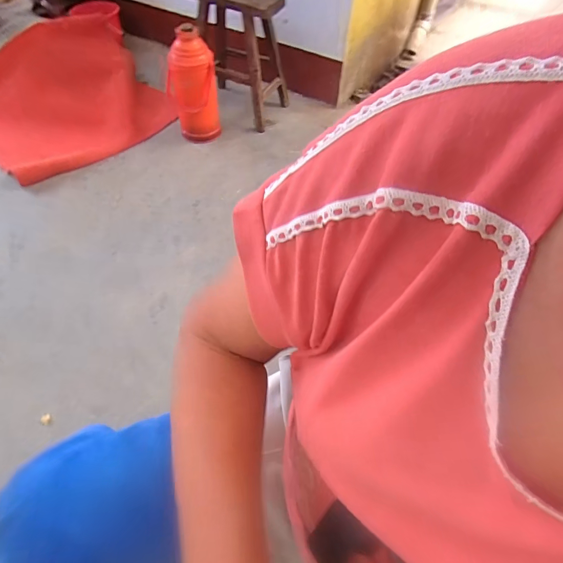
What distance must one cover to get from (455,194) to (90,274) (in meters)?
1.105

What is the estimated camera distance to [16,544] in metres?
0.322

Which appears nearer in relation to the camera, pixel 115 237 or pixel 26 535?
pixel 26 535

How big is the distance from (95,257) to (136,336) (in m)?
0.322

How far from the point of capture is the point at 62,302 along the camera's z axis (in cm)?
102.0

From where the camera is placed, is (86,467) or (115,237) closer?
(86,467)

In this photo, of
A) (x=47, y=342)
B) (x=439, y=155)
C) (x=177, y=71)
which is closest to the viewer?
(x=439, y=155)

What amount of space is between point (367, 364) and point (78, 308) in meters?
1.009

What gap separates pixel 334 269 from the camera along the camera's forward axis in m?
0.205

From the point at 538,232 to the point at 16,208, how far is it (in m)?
1.399

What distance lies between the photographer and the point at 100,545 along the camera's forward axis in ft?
1.096

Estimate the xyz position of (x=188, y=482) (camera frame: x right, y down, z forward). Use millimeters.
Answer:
(-62, 133, 246)

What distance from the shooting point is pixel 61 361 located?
2.970 feet

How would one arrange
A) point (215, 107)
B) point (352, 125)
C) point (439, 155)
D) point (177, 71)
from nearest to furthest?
point (439, 155) < point (352, 125) < point (177, 71) < point (215, 107)

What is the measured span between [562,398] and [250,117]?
5.239 feet

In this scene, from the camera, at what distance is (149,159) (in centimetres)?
139.7

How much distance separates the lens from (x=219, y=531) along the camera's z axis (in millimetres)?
228

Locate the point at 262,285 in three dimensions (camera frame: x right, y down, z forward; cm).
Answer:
(-1.3, 0.3, 24.6)

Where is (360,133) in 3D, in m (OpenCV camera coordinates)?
(0.038, -0.072, 0.182)

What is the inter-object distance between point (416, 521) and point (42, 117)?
6.099 ft

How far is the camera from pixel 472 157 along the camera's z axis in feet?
0.504

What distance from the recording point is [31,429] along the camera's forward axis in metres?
0.813
